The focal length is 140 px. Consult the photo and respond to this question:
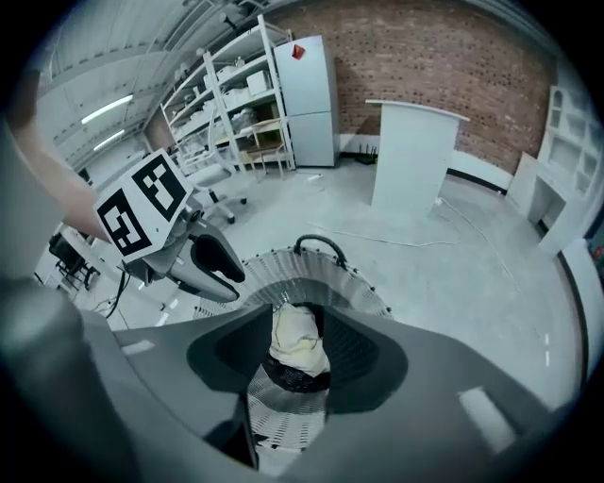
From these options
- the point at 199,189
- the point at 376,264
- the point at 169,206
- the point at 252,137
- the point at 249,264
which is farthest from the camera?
the point at 252,137

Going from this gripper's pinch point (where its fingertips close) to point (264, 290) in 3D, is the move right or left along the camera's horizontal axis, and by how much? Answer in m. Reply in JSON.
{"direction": "left", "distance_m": 0.099}

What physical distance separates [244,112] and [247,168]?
3.032ft

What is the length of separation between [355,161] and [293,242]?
5.218 ft

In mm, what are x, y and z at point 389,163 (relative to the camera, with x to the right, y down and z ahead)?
(568, -466, 758)

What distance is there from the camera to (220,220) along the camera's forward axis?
123.6 centimetres

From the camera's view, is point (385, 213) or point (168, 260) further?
point (385, 213)

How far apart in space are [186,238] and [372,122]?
7.438 ft

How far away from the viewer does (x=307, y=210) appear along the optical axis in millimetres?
1112

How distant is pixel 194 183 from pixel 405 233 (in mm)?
1464

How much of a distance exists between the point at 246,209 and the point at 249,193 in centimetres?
33.6

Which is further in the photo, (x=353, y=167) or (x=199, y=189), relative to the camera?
(x=353, y=167)

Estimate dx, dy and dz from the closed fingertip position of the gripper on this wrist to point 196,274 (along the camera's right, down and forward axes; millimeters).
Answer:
(-111, -9, 32)

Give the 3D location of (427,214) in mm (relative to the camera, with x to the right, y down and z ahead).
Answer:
(937, -164, 835)

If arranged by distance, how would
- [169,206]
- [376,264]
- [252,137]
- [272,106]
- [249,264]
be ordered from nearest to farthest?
[169,206]
[249,264]
[376,264]
[272,106]
[252,137]

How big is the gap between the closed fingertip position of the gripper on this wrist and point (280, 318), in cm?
36.8

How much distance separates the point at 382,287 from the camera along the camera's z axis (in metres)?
0.60

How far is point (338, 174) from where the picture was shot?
1.53m

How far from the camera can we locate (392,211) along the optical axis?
0.96 metres

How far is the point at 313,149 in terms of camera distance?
153.3 cm

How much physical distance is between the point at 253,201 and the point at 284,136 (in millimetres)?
903

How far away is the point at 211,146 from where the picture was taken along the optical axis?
799mm

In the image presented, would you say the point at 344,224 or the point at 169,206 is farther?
the point at 344,224

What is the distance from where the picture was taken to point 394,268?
65.8cm

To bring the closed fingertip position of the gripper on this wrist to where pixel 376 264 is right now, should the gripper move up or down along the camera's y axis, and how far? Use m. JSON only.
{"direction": "down", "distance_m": 0.095}

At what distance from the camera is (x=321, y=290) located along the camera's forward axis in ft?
1.32

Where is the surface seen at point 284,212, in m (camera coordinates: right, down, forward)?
(-0.126, -0.197, 1.144)
